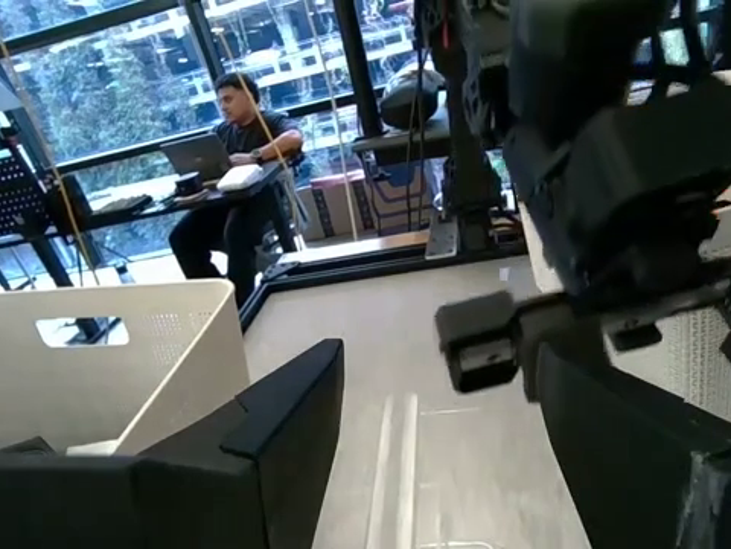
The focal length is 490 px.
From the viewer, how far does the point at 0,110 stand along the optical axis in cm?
336.9

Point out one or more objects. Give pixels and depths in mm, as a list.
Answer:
- table (267, 179): 2478 mm

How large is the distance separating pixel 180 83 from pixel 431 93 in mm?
2871

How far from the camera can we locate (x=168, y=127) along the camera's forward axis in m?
3.561

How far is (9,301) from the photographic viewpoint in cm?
42.0

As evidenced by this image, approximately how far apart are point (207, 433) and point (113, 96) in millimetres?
4063

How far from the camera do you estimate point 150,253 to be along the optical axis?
3.103 metres

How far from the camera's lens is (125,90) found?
3501mm

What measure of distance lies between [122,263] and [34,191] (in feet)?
2.669

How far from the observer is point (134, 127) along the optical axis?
11.708 feet

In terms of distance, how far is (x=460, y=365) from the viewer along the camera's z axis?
20.9 centimetres

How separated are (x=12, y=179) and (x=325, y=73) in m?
1.936

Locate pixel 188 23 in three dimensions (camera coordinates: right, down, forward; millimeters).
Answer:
(-1188, -1682, 3368)

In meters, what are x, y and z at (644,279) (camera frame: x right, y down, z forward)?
(0.106, 0.002, 0.182)

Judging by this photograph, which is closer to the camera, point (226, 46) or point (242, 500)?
point (242, 500)

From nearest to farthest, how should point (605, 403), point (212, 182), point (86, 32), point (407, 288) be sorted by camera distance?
point (605, 403), point (407, 288), point (212, 182), point (86, 32)

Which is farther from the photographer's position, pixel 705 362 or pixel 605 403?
pixel 705 362

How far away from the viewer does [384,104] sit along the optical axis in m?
1.177
